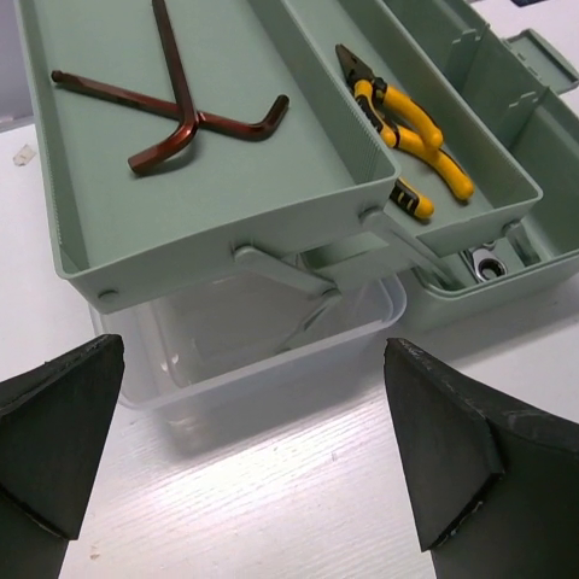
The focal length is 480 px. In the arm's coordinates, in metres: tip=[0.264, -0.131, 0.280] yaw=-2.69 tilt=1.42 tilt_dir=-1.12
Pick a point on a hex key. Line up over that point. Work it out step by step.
Hex key: pixel (246, 132)
Where the gripper would land: (256, 486)
Offset right in the picture ≈ -0.009 m
Offset up in the picture ≈ 0.174 m
Picture right, in the arm's axes = (cos(yaw), sin(yaw)) = (cos(-2.69), sin(-2.69)) = (-0.900, -0.436)
Picture up, in the arm's axes = (-sin(yaw), cos(yaw)) = (0.436, -0.900)
Move = offset right * picture right + offset up * picture up = -0.009 * (-0.900, -0.436) + 0.174 * (0.436, -0.900) = (0.084, -0.153) m
Target = tip + move = (0.264, -0.131) + (0.084, -0.153) = (0.348, -0.284) m
Distance to move = sqrt(0.084^2 + (-0.153)^2) = 0.175 m
Lined up before moving (within 0.02 m)? 0.175 >= 0.02, so no
